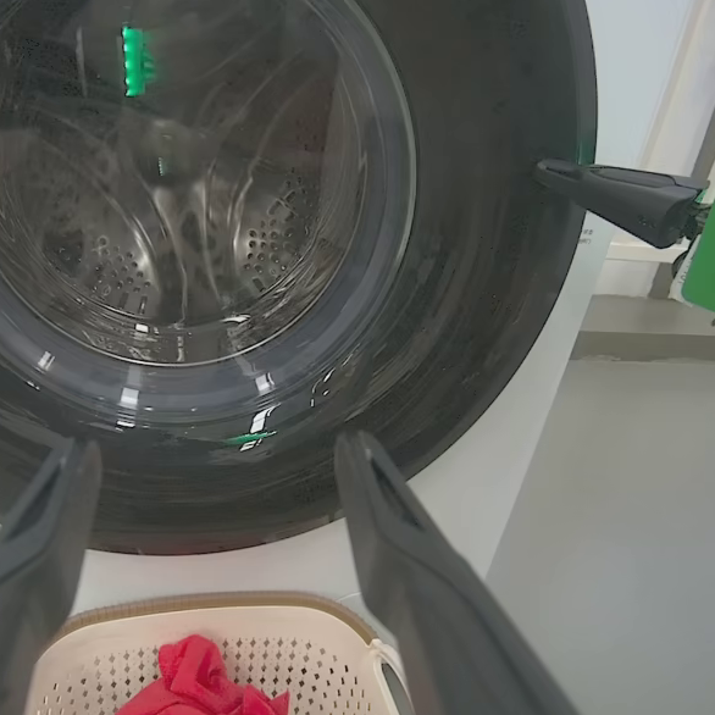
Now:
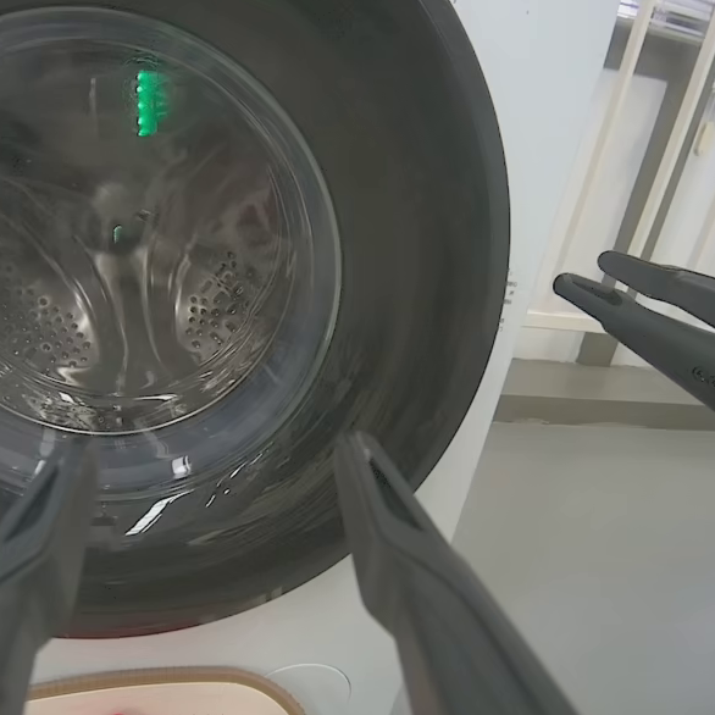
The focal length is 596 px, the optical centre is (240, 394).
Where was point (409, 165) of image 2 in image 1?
[487, 65]
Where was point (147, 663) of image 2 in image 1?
[220, 588]
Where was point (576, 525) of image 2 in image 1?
[650, 462]
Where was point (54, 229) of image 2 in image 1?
[119, 159]
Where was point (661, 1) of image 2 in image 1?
out of view
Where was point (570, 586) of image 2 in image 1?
[643, 522]
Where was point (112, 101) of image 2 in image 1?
[174, 18]
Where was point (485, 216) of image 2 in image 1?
[569, 117]
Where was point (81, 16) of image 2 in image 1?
out of view
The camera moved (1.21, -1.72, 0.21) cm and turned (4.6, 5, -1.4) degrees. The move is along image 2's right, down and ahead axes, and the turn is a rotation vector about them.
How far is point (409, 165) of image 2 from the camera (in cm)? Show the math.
In image 1: (487, 65)
Lens distortion: too large to triangulate
Depth by eye ≈ 32.2 cm
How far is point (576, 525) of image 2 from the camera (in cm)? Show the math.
In image 1: (650, 462)
Lens distortion: small
Without the rotation = (650, 462) rotated by (-4.6, -5, 1.4) degrees = (580, 515)
Parallax in y = 515 - 525 = -10 px
Pixels from centre = 515 - 394 = 121 px
Depth = (focal length * move down - pixels from centre * move ahead) / parallax = (596 * (-1.72) - 121 * 0.21) / (-10) = (-1025.12 - 25.41) / (-10) = -1050.53 / (-10) = 105.1 cm
